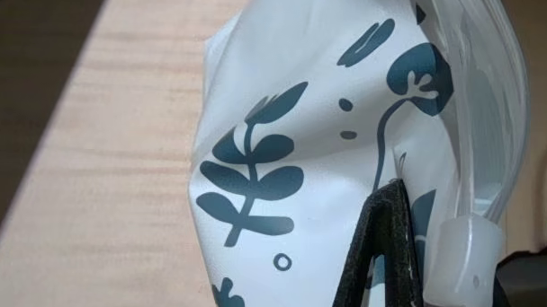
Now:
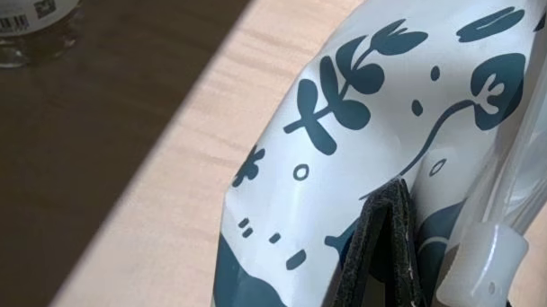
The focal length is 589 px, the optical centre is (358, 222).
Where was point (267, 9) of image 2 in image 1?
[120, 6]
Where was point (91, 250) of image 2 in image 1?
out of view
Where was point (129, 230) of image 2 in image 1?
[10, 263]
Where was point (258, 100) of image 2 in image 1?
[122, 100]
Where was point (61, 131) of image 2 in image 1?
out of view
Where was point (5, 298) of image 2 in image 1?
out of view
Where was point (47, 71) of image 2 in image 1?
out of view
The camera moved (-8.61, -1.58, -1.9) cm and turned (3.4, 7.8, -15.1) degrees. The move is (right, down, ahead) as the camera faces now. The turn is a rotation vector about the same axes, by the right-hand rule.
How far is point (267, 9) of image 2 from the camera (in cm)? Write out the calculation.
Match in image 1: (120, 6)
Lens distortion: small
With the camera's turn undone = (120, 6) rotated by (-3.4, -7.8, 15.1) degrees = (93, -34)
Parallax in x = 93 - 267 = -174 px
Pixels from centre = 93 - 358 = -265 px
Depth = (focal length * move right - pixels from centre * move ahead) / parallax = (589 * (-8.61) - (-265) * (-1.9)) / (-174) = (-5071.29 - 503.5) / (-174) = -5574.79 / (-174) = 32.0 cm
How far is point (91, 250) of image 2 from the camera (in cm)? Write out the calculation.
Match in image 1: out of view, so can't triangulate
Depth ≈ 23.8 cm
